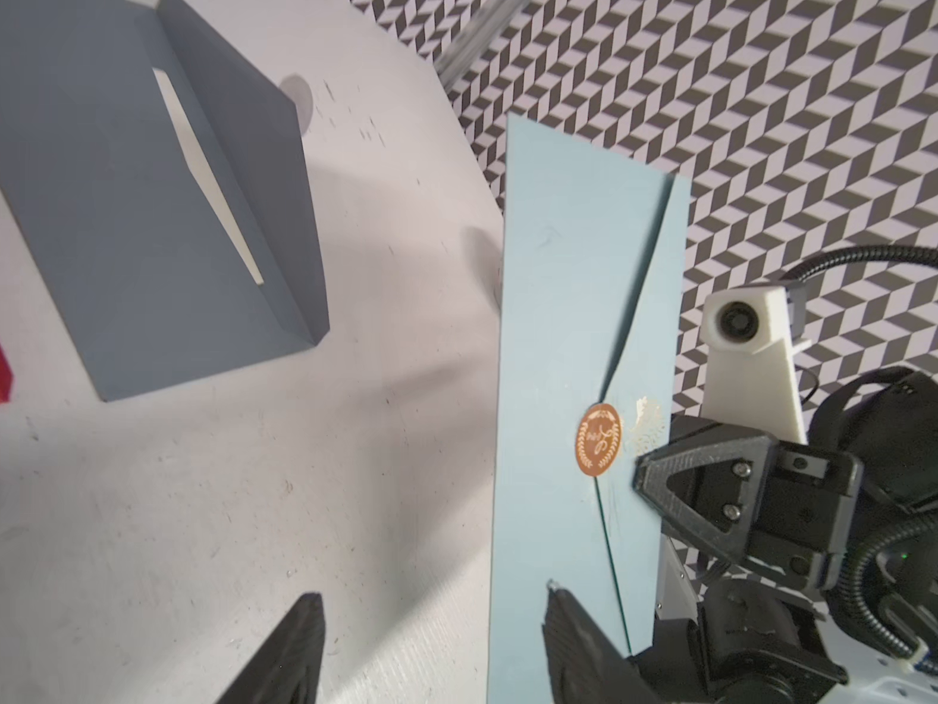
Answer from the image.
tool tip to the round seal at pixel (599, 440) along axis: 3.1 in
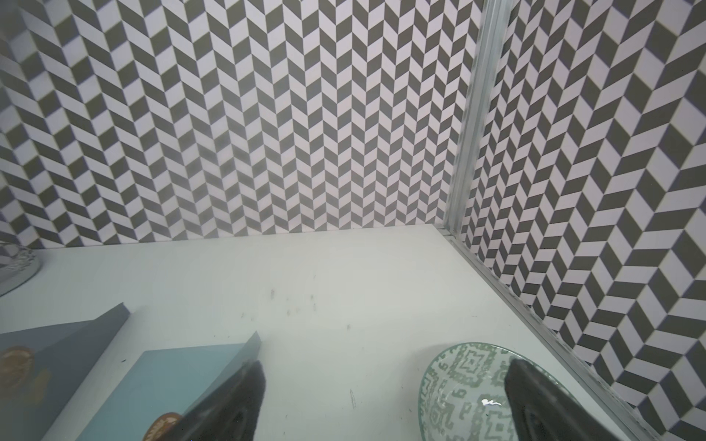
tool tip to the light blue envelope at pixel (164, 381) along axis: 3.0 in
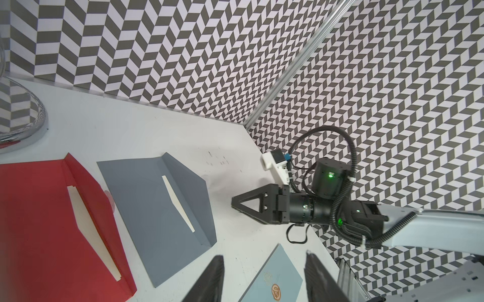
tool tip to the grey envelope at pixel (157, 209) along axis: 7.3 in
